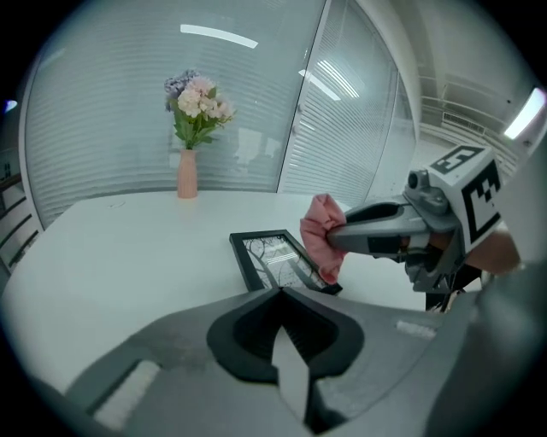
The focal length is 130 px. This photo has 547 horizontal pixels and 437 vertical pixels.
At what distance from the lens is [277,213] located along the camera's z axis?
1.183 ft

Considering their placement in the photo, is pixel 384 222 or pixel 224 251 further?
pixel 224 251

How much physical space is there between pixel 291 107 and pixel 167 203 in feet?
1.802

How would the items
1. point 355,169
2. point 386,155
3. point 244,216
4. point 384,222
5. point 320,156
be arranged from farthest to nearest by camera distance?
point 386,155 > point 355,169 > point 320,156 > point 244,216 > point 384,222

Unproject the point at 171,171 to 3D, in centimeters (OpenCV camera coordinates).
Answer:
(-33.0, -15.4, 32.5)

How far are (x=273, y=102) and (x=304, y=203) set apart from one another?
41.3 cm

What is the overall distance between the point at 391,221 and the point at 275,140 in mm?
496

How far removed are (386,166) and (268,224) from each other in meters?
1.711

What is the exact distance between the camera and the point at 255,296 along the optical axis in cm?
8.4

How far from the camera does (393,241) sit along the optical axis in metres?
0.091

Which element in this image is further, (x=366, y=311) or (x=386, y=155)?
(x=386, y=155)

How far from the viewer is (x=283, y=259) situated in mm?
187

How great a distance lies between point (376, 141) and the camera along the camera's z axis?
0.833 metres

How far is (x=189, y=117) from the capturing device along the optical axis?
0.187 meters

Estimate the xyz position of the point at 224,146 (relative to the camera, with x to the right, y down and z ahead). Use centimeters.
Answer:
(-17.5, -25.0, 38.4)

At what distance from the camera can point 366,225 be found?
0.114 m

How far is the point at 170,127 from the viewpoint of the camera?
0.264 meters

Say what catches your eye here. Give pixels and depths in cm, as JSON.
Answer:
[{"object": "vase", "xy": [188, 172], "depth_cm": 28.7}]
